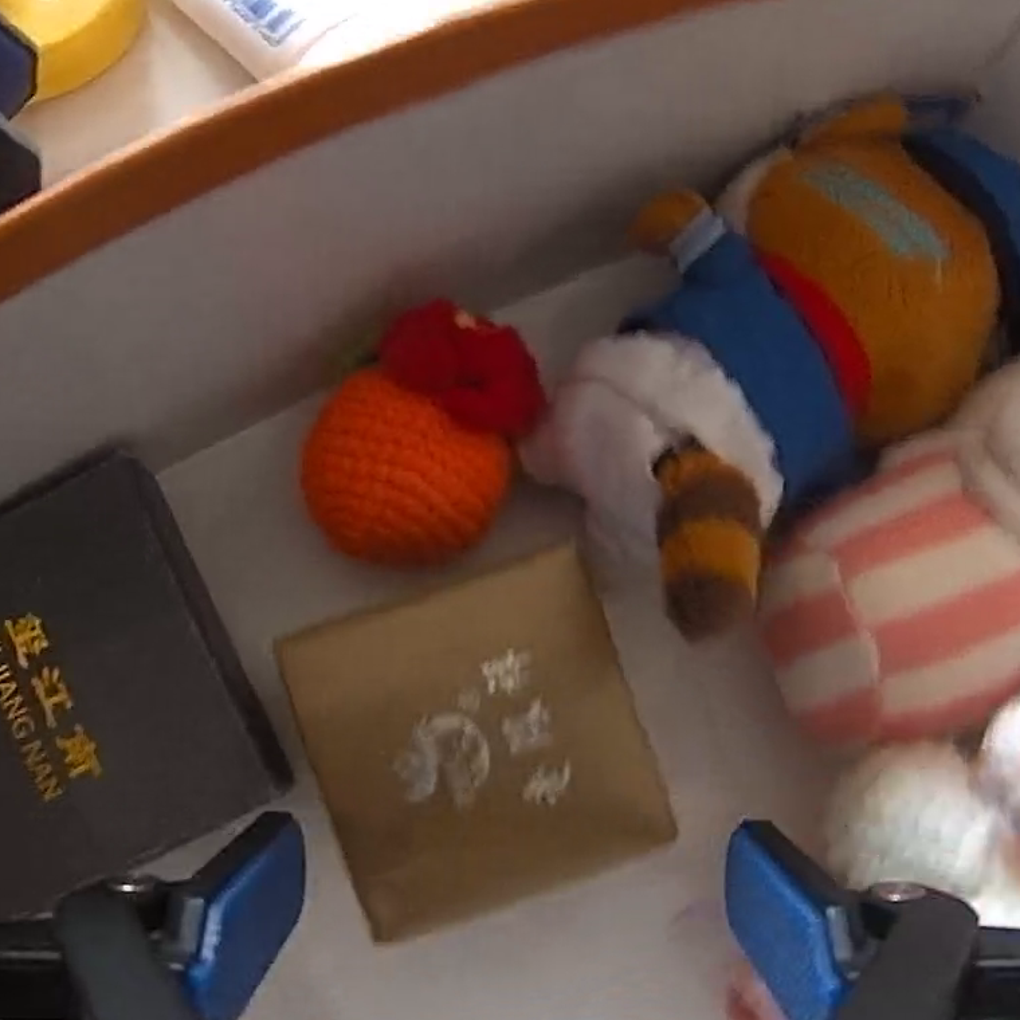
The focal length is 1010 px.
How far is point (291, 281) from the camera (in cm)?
17.5
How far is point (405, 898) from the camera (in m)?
0.174
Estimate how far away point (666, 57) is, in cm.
15.7
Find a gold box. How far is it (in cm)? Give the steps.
Pixel: (475, 740)
Opposite edges: (420, 594), (530, 898)
Apparent size = sqrt((530 - 420)^2 + (898 - 594)^2) = 323 px
Real size: about 5.7 cm
Distance from the camera = focal length * real size / apparent size = 1010 * 5.7 / 323 = 17.8 cm
